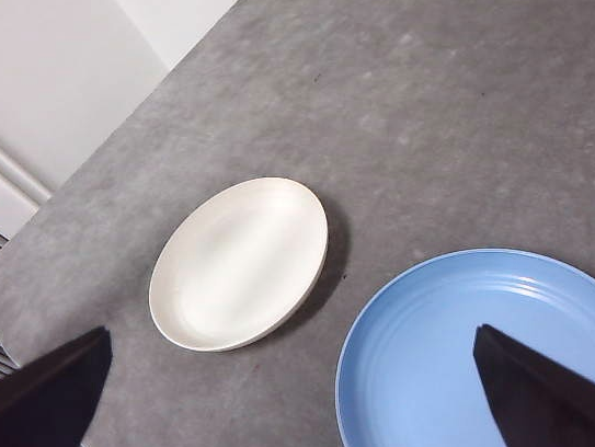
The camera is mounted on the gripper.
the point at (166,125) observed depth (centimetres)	74.0
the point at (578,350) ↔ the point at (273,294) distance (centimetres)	24.1
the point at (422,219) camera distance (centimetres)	43.6
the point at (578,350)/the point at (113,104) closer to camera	point at (578,350)
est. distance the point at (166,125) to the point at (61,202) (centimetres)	19.3
